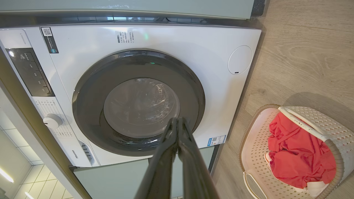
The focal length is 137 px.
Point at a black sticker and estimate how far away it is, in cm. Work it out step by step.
Pixel: (49, 40)
Opposite edges: (45, 27), (53, 53)
Apparent span = √((53 − 45)² + (53 − 27)²) = 27 px
Real span ≈ 7.1 cm
Depth = focal length × real span ÷ apparent span = 137 × 7.1 ÷ 27 = 36.0 cm
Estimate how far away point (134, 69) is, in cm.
42.9
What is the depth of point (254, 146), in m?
0.485
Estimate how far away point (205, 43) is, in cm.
47.7
